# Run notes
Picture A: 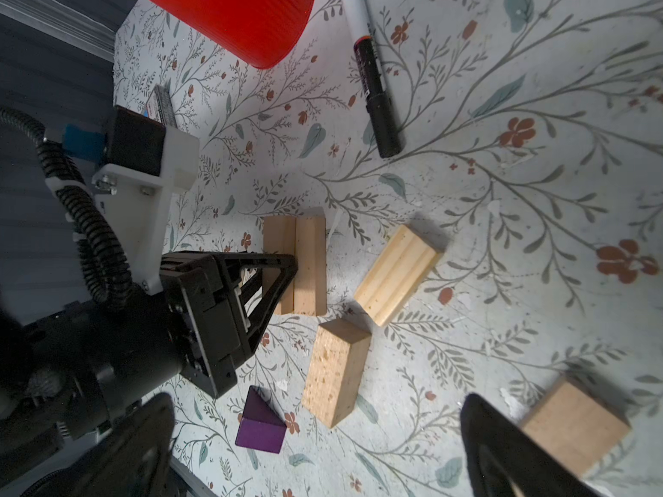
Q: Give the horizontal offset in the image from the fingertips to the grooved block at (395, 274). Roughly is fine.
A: Right by 5 centimetres.
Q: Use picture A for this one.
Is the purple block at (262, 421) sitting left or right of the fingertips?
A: Left.
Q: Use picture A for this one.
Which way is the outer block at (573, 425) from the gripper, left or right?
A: Right.
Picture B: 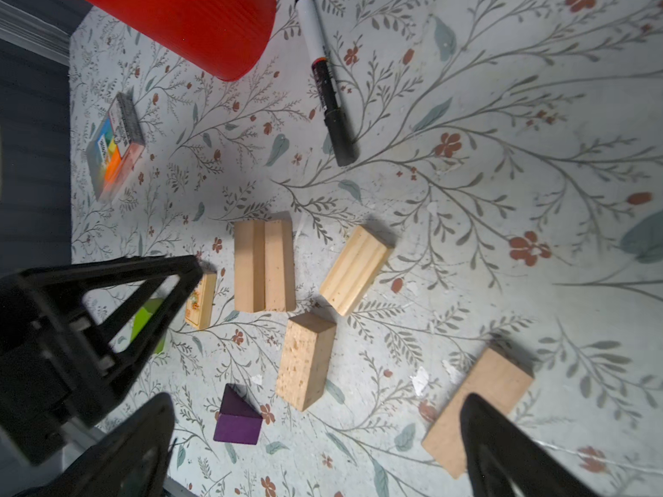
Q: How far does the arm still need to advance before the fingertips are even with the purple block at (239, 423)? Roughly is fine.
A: 11 centimetres.
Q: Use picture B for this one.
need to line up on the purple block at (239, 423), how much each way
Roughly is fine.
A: Left by 7 centimetres and down by 18 centimetres.
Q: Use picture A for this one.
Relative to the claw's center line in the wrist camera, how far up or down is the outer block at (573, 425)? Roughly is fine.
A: Down by 4 centimetres.
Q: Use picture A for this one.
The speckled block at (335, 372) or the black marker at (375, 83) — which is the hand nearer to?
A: The speckled block.
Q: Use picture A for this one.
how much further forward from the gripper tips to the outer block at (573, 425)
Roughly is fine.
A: 2 centimetres.
